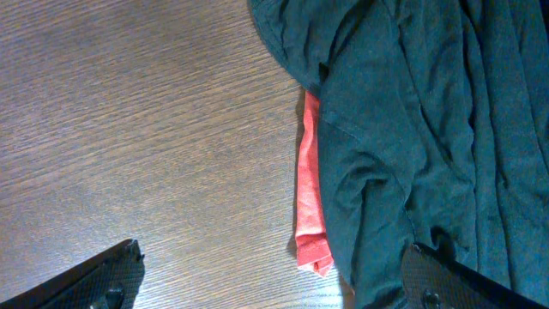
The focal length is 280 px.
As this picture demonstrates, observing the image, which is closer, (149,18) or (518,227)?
(149,18)

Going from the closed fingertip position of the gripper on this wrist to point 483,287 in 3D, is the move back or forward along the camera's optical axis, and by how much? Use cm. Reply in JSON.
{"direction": "back", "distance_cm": 3.2}

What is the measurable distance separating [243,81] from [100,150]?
0.12 m

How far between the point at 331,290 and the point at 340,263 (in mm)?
35

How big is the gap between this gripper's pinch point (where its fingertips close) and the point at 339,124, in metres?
0.12

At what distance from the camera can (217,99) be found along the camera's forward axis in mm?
203

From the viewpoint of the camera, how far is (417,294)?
8.6 centimetres

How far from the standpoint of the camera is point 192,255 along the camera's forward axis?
0.732 feet

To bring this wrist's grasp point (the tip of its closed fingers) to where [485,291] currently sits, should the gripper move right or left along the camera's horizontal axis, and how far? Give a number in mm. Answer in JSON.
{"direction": "right", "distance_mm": 48}

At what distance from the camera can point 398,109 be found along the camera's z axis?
19.0 cm

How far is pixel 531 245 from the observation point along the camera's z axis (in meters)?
0.22

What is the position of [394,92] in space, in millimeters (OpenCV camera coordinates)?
(83, -42, 188)

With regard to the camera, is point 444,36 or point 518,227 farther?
point 518,227

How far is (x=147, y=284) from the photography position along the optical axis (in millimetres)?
226

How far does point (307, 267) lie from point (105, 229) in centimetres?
16.2

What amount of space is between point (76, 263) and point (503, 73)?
35.2cm

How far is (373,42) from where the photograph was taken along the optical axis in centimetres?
18.1

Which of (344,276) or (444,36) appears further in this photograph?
(344,276)

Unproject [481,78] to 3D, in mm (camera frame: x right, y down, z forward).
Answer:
(149, -53, 196)

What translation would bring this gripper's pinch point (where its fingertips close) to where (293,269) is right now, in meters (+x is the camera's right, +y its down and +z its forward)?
(0.018, 0.061, 0.134)

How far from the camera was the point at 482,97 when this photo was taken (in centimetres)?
19.8

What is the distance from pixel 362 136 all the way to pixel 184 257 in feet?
0.54

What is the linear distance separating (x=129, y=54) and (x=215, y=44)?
0.200 feet

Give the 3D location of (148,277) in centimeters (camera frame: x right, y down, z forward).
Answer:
(-10.0, 10.1, 22.5)

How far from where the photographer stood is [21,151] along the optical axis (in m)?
0.20
